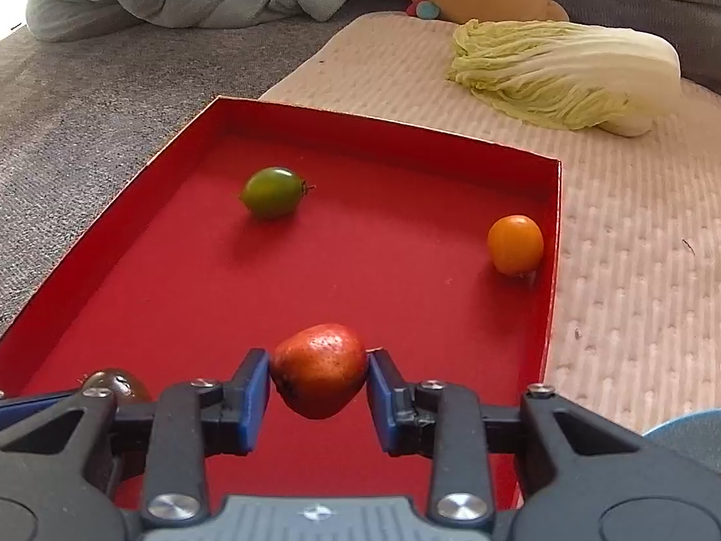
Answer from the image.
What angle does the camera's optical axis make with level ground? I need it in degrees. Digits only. 51
